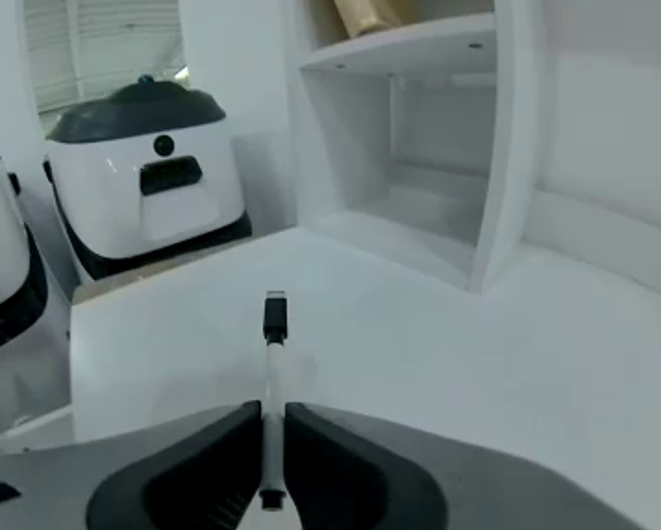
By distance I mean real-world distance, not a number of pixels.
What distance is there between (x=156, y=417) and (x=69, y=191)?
2.314 feet

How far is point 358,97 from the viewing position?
17.72 inches

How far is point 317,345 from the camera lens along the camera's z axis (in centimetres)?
23.1

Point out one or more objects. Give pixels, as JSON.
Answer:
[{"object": "pen", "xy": [271, 375]}]

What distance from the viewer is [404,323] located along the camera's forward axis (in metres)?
0.259

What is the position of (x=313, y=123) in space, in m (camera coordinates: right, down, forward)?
(-0.020, -0.219, 0.404)

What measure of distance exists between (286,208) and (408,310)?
717 millimetres

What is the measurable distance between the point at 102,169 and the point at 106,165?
1.3 cm

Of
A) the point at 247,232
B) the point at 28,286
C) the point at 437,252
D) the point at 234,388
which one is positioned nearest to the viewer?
the point at 234,388

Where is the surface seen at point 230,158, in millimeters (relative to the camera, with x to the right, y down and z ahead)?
(-294, -327, 771)

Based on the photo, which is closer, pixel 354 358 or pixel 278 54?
pixel 354 358

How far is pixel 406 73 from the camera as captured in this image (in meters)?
0.437

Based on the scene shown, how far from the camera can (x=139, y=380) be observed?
0.178 metres

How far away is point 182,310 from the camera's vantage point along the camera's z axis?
0.264 m

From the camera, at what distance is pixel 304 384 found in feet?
0.638

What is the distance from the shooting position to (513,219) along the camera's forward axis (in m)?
0.316

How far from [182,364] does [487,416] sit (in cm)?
23.5

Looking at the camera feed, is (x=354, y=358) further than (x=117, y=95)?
No
